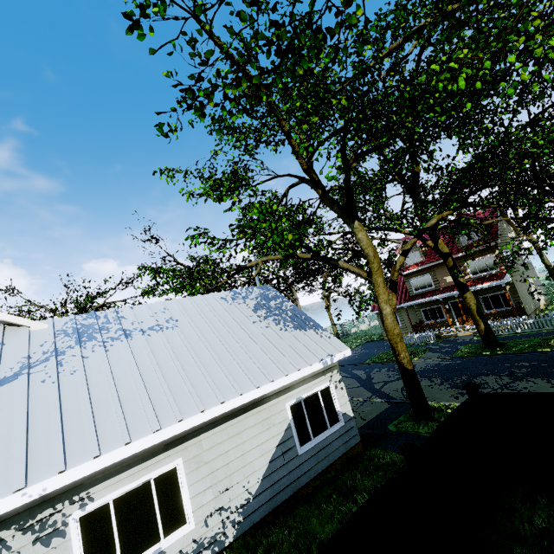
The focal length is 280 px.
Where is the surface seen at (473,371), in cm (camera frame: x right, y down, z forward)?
(988, 475, 1389)

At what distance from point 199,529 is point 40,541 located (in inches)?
110

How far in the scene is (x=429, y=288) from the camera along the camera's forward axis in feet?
84.4

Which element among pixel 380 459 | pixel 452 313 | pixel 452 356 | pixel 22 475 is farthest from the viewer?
pixel 452 313

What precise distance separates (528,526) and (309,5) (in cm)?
946

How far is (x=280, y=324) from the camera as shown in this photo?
9906mm

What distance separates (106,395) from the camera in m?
6.11

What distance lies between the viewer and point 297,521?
6.36m

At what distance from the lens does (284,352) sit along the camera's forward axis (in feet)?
27.9

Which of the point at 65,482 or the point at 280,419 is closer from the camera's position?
the point at 65,482

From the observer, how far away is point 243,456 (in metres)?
6.87

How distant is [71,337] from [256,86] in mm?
10001

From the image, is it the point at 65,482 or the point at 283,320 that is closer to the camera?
the point at 65,482

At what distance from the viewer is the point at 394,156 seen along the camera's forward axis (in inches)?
359

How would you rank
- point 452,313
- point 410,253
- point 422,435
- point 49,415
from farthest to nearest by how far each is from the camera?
1. point 410,253
2. point 452,313
3. point 422,435
4. point 49,415

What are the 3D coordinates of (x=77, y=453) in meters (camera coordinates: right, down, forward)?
(-3.58, 3.16, 4.97)

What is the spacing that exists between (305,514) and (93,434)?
5025mm

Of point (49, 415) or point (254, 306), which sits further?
point (254, 306)

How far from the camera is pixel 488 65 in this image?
5316 mm

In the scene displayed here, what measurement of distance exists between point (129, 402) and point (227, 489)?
3039mm

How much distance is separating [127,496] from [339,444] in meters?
5.88

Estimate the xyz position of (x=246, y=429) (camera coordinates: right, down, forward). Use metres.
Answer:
(-0.79, 3.92, 7.11)

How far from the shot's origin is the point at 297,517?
6609 mm
